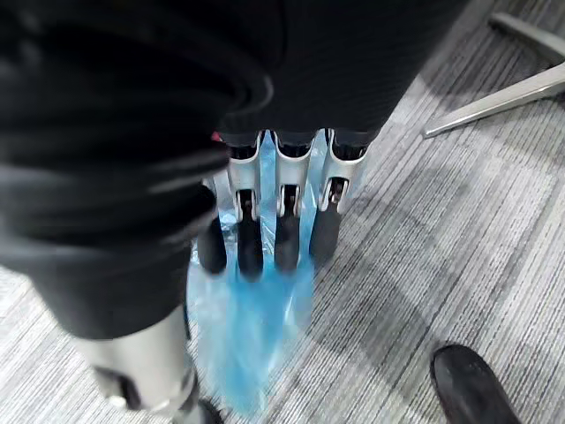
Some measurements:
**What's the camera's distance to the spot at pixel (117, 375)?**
Depth: 6.6 centimetres.

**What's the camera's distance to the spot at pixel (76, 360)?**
Depth: 42.3 centimetres.

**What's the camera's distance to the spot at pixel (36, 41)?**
Depth: 3.8 centimetres.

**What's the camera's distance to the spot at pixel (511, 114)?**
Depth: 39.9 centimetres.

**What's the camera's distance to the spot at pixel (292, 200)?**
Depth: 12.7 centimetres.

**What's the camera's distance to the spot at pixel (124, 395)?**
Depth: 6.9 centimetres.

